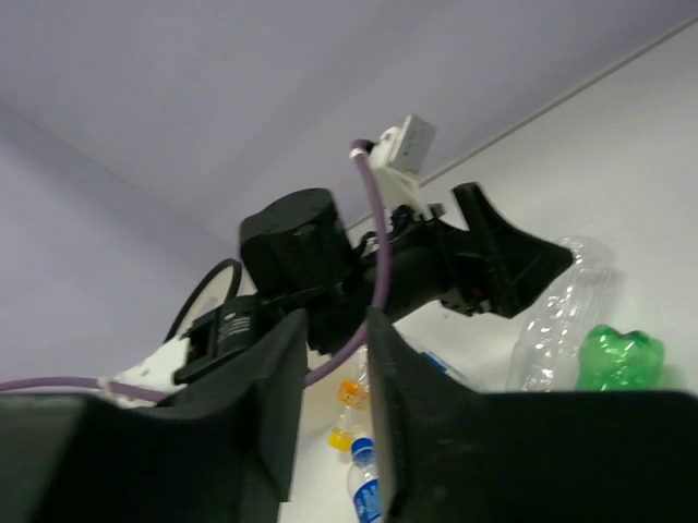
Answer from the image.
**Which one's further back, point (171, 481) or point (570, 289)?**
Point (570, 289)

**how far away is point (459, 58) from the camera in this shot
A rough figure will do. Don't use digits.**
Sixty-eight centimetres

**is point (277, 345) further away than 19 centimetres from cam
(Y/N)**
N

**Point (371, 70) — depth? A rough figure will do. Don't use digits.**
Seventy-two centimetres

**Please compare point (271, 280) and point (311, 38) and say which is nearer to the camera.**
Point (271, 280)

**In the actual world, point (271, 280) is how far from point (371, 70)? A rough figure will do. Don't use digits.**
Fifty-six centimetres

